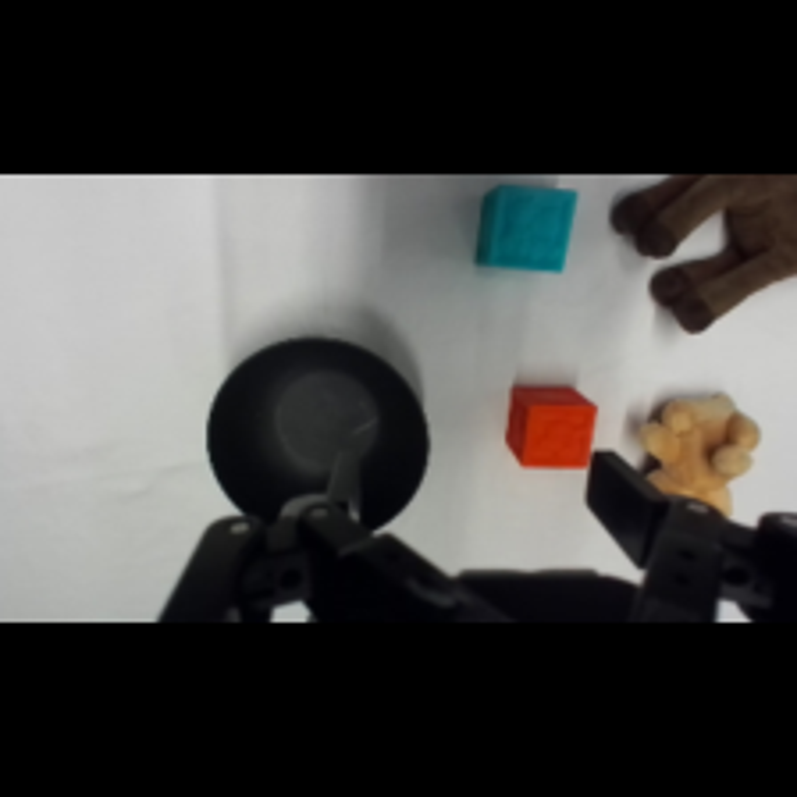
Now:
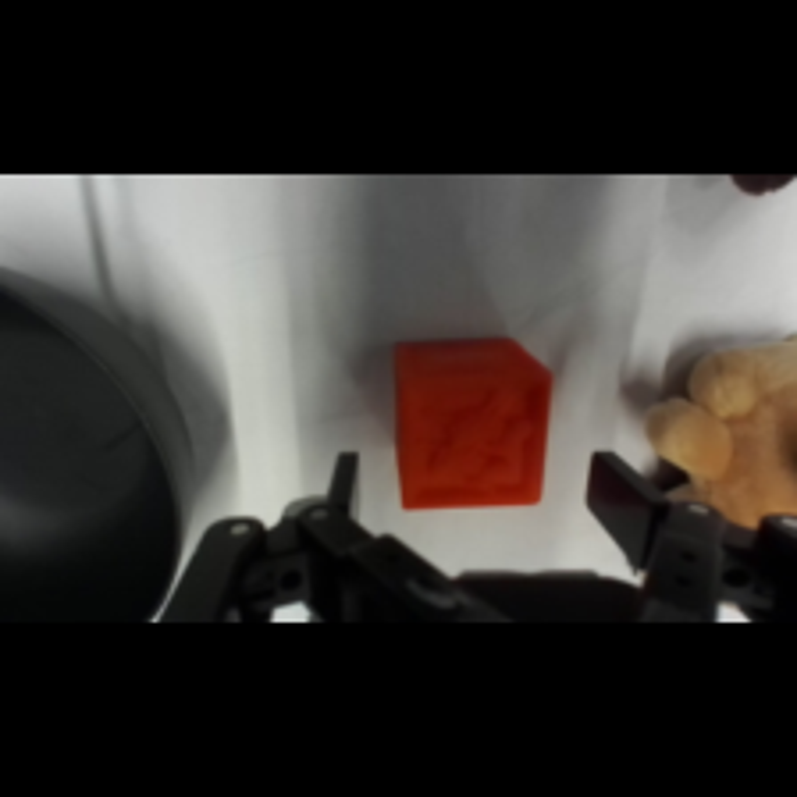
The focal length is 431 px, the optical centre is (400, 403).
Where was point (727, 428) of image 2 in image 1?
[678, 438]
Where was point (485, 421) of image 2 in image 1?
[567, 426]
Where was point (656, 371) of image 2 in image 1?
[645, 409]
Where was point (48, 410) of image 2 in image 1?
[335, 408]
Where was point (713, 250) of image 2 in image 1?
[676, 351]
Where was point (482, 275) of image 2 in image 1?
[562, 356]
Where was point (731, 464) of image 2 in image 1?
[679, 455]
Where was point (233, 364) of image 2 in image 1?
[432, 391]
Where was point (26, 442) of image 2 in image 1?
[320, 424]
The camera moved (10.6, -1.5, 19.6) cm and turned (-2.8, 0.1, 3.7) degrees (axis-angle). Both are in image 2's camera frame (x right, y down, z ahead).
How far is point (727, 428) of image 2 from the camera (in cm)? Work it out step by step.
In image 1: (678, 438)
Lens distortion: small
With the camera's turn undone = (678, 438) rotated by (2.8, -0.1, -3.7) degrees = (677, 399)
Disparity in x = 677 - 727 = -50 px
Pixels from centre = 677 - 400 = 277 px
Depth = (focal length * move right - pixels from centre * move ahead) / disparity = (431 * 10.6 - 277 * 19.6) / (-50) = (4568.6 - 5429.2) / (-50) = -860.6 / (-50) = 17.2 cm
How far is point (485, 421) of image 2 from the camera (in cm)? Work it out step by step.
In image 1: (567, 426)
Lens distortion: small
With the camera's turn undone = (567, 426) rotated by (2.8, -0.1, -3.7) degrees = (566, 394)
Disparity in x = 566 - 485 = 81 px
Pixels from centre = 566 - 400 = 166 px
Depth = (focal length * move right - pixels from centre * move ahead) / disparity = (431 * 10.6 - 166 * 19.6) / 81 = (4568.6 - 3253.6) / 81 = 1315 / 81 = 16.2 cm
